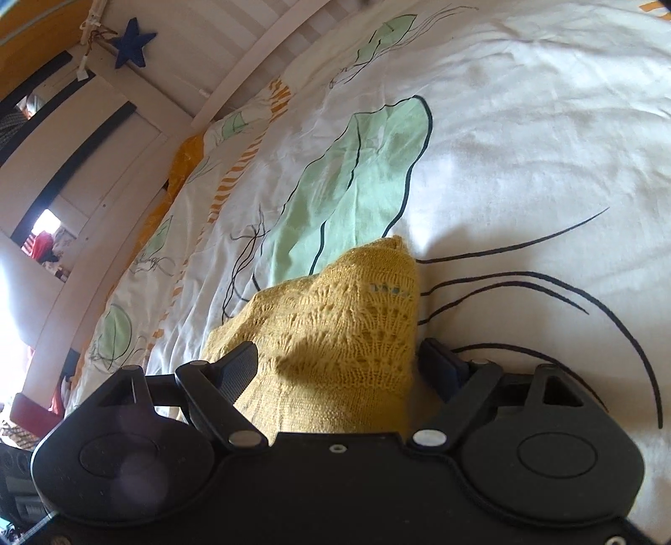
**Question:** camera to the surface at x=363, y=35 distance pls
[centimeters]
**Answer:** I'd say 65.2 centimeters.

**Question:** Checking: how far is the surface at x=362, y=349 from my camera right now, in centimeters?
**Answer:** Close to 10.4 centimeters.

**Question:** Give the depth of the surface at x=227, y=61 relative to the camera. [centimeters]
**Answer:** I'd say 89.2 centimeters.

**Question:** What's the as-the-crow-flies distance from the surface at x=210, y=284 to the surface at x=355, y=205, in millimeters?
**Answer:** My estimate is 248 millimeters.

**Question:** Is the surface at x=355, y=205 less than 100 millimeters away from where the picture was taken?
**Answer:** Nope

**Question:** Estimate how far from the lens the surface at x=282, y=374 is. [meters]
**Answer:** 0.122 meters, roughly.

